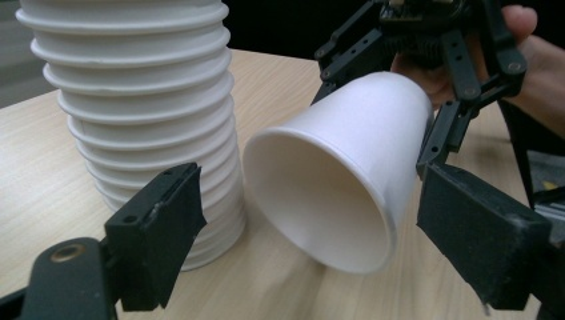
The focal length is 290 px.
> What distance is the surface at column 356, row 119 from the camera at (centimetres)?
12.8
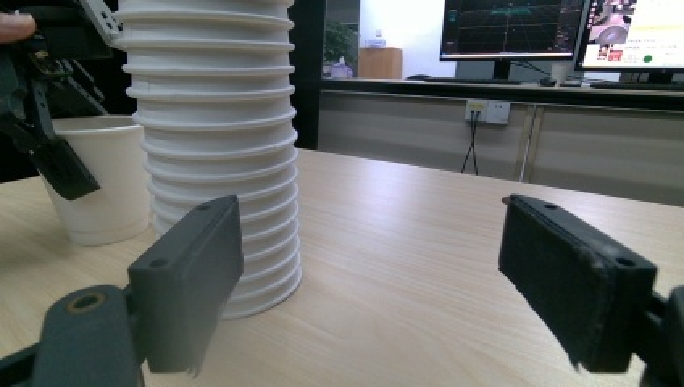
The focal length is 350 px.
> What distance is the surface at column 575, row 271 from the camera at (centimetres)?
7.1
